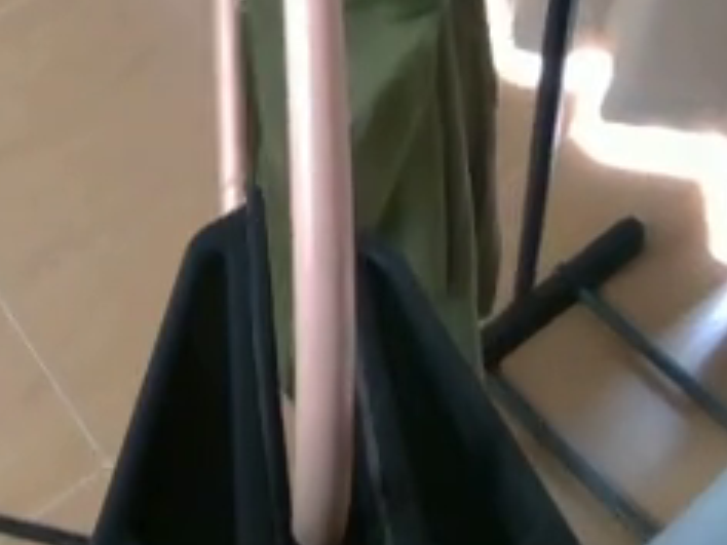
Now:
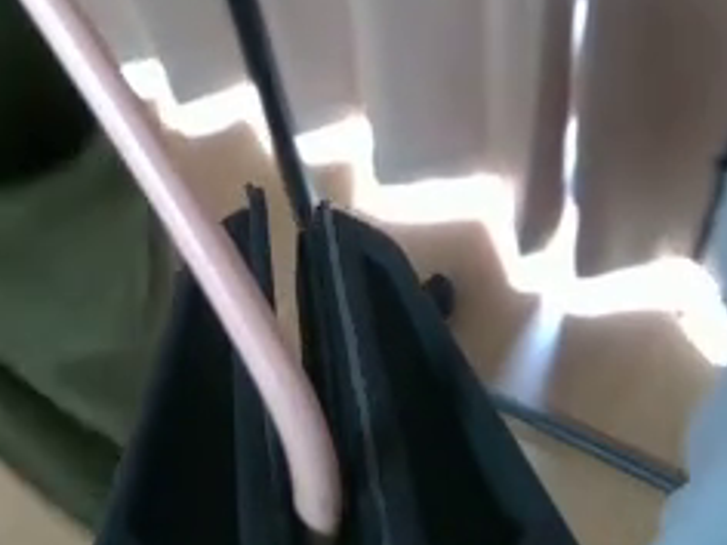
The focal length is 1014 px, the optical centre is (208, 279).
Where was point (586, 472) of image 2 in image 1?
[719, 451]
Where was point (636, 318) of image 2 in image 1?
out of view
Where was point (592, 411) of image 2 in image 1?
out of view
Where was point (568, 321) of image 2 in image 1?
out of view
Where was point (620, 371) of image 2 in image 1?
out of view
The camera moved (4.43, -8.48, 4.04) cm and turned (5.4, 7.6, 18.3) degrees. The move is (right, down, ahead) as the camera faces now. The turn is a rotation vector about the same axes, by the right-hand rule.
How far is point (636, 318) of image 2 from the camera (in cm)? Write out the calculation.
Same point in image 1: out of view, so can't triangulate
Depth ≈ 114.5 cm
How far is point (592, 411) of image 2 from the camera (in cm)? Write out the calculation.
Same point in image 1: out of view, so can't triangulate
Depth ≈ 111.5 cm
